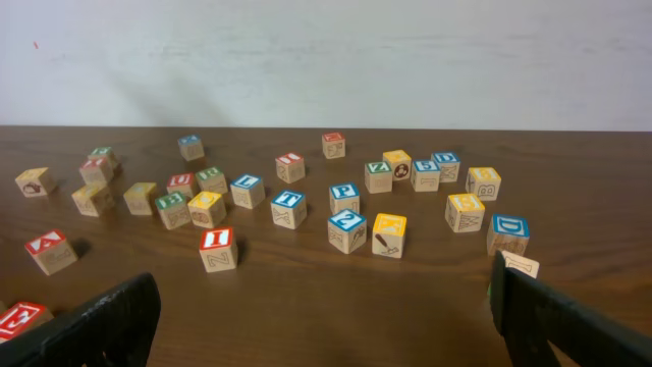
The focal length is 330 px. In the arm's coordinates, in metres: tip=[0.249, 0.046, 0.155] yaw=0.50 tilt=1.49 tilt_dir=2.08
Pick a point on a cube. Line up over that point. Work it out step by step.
Cube: pixel (347, 223)
Spot straight below the gripper: below the image
Error right in the image ~ 0.014 m
Error up in the image ~ 0.205 m
Image right, in the arm's axes = (cos(yaw), sin(yaw)) = (cos(0.50), sin(0.50)) = (0.878, 0.479)
Image up, in the arm's axes = (-sin(yaw), cos(yaw)) = (-0.479, 0.878)
Move = error right * image right + error up * image up = 0.014 * (0.878, 0.479) + 0.205 * (-0.479, 0.878) = (-0.086, 0.187) m
Goal = tip + move = (0.249, 0.046) + (-0.086, 0.187) = (0.163, 0.233) m
Length of the move = sqrt((-0.086)**2 + 0.187**2) = 0.206 m
Lined up before moving (within 0.02 m)? 0.206 >= 0.02, so no
